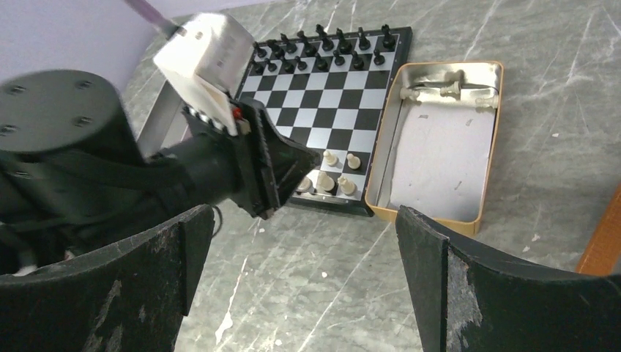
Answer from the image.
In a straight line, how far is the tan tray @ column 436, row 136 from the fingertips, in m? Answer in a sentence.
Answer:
The tan tray @ column 436, row 136 is located 0.295m from the end effector's fingertips.
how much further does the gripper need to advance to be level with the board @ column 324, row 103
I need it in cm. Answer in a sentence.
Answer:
Looking down the gripper's axis, the fingertips are behind the board @ column 324, row 103 by 29.8cm.
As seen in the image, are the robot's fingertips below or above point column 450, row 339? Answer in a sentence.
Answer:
In the image, the robot's fingertips are above point column 450, row 339.
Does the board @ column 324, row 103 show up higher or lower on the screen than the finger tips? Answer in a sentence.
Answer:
In the shot, the board @ column 324, row 103 appears higher than the finger tips.
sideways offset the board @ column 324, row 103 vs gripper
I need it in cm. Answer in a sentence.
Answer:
I need to move sideways to line up with the board @ column 324, row 103, and the move is 1.7cm to the right.
